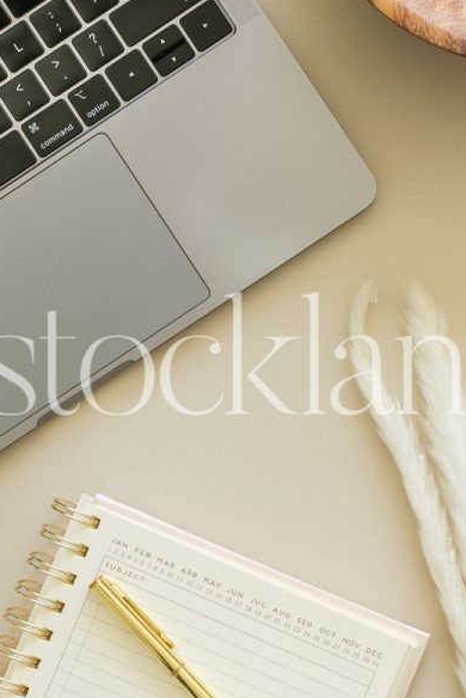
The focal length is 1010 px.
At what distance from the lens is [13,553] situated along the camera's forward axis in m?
0.65

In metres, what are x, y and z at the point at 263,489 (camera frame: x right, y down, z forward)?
(0.02, 0.09, 0.64)

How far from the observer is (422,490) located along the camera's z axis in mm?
624

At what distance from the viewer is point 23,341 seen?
625 mm

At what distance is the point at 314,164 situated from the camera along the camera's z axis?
620mm

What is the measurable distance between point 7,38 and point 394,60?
0.79ft

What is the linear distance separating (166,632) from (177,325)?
0.62 ft

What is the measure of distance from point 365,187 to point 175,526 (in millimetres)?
243

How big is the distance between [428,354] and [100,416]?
210 millimetres

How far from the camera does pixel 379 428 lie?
63 centimetres

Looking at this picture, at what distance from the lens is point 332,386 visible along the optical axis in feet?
2.10

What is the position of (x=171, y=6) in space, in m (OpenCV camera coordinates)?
(-0.04, -0.21, 0.61)

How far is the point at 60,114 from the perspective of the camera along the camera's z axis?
0.62 m

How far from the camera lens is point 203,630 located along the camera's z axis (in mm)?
621

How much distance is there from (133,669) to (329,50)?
0.41 m

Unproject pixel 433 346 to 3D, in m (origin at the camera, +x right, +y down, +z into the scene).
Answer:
(0.13, 0.00, 0.63)

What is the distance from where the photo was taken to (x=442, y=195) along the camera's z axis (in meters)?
0.64

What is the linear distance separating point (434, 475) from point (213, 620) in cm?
17
